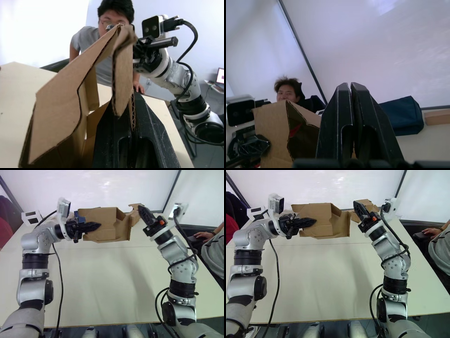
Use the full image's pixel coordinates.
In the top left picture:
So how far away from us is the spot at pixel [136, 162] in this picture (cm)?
Roughly 6.3 cm
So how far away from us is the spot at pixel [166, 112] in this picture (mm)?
Roughly 589 mm
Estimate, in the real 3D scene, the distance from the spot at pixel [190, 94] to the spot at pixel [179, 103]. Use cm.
Roughly 4.0 cm
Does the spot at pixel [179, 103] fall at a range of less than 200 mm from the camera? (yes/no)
No
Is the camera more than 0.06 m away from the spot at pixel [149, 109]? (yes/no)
Yes
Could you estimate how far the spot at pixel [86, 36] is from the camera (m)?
Roughly 0.906 m
